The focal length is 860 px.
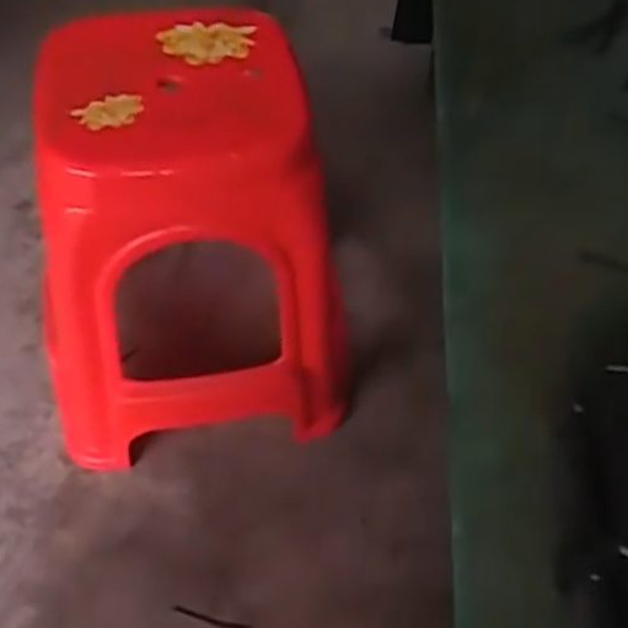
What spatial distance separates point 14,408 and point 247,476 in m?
0.35

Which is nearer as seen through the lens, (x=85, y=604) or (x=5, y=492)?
(x=85, y=604)

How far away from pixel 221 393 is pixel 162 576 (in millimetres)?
236

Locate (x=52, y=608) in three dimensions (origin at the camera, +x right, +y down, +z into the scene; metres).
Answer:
(-0.308, 0.347, 1.024)

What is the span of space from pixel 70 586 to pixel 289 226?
51.2 cm

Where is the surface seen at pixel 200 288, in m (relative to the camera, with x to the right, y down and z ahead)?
(-0.168, -0.039, 1.286)

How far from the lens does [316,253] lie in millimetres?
962

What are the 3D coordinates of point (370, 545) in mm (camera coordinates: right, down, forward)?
(70, 285, 1071)

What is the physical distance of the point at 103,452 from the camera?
3.693 ft

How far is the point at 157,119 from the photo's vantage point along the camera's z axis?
0.88 meters

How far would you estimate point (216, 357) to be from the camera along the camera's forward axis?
1.36 m

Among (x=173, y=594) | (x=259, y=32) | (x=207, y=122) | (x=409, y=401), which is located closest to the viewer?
(x=207, y=122)

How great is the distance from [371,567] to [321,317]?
0.31m

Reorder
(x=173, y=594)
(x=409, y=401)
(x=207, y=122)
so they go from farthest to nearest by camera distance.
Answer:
(x=409, y=401), (x=173, y=594), (x=207, y=122)

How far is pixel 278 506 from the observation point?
111.1 cm

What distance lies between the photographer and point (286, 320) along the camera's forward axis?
101.5cm

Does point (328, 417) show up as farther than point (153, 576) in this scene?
Yes

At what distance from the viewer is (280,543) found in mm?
1085

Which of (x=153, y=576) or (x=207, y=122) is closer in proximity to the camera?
(x=207, y=122)

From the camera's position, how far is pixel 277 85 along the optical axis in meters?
0.90

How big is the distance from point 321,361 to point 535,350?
0.53 meters

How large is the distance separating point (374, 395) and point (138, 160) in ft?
1.59

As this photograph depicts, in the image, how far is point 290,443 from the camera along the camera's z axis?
1.15 meters
